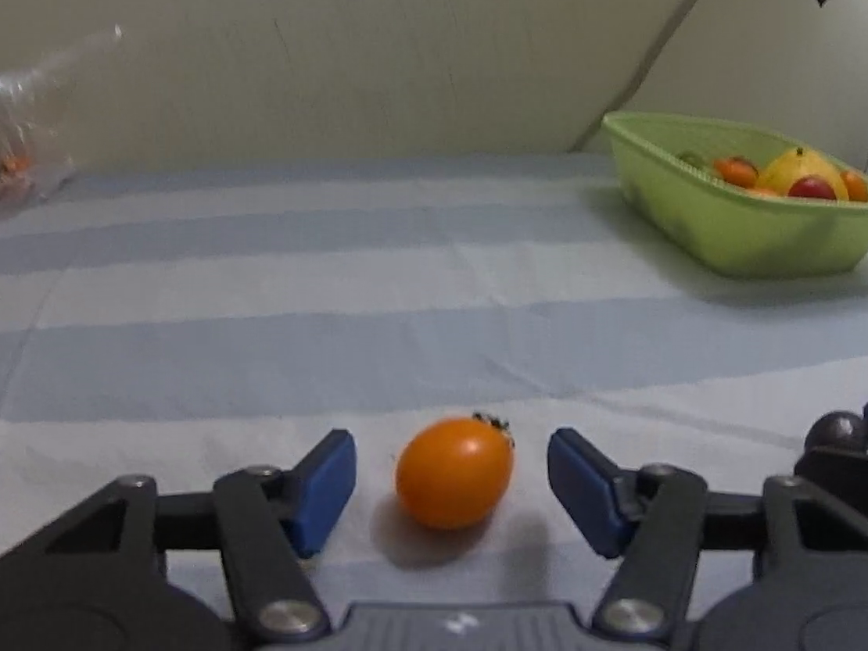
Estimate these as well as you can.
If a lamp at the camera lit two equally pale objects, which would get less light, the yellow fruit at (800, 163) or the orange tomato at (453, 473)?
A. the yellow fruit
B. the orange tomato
A. the yellow fruit
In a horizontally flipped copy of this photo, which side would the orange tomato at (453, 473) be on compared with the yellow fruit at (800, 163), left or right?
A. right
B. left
A. right
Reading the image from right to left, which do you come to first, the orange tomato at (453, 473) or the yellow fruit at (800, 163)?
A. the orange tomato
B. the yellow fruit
B. the yellow fruit
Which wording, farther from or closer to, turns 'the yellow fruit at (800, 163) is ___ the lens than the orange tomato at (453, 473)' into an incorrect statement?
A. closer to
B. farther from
A. closer to
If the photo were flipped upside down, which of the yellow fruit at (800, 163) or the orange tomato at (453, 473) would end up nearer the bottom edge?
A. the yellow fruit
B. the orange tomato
A. the yellow fruit
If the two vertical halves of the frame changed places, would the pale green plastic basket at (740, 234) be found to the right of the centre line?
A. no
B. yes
A. no
